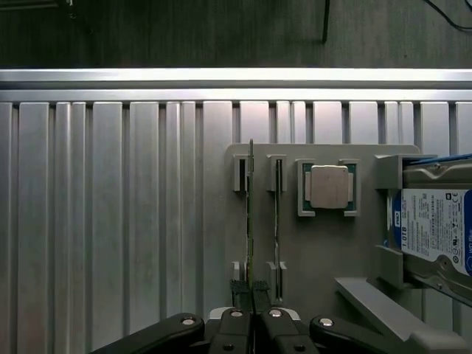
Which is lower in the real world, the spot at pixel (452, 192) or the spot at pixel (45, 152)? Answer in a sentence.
Of the spot at pixel (452, 192) and the spot at pixel (45, 152), the spot at pixel (45, 152) is lower.
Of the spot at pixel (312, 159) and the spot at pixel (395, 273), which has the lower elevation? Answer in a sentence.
The one that's lower is the spot at pixel (312, 159).
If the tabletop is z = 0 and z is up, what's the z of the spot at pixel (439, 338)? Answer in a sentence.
The spot at pixel (439, 338) is 14.0 cm above the tabletop.
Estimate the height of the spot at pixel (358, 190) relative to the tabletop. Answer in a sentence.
Measured up from the tabletop, the spot at pixel (358, 190) is at 2.0 cm.
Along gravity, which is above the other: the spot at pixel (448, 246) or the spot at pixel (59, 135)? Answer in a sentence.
Of the spot at pixel (448, 246) and the spot at pixel (59, 135), the spot at pixel (448, 246) is higher.
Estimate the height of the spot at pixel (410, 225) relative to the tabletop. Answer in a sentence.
The spot at pixel (410, 225) is 5.4 cm above the tabletop.
